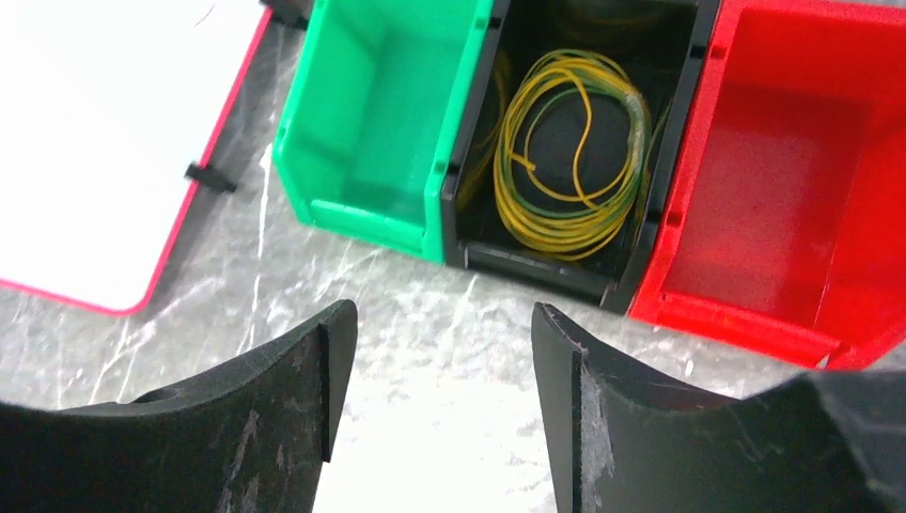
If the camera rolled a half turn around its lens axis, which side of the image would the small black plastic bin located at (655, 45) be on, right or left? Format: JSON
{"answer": "left"}
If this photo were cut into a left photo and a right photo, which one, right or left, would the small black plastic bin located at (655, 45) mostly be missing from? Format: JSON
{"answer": "left"}
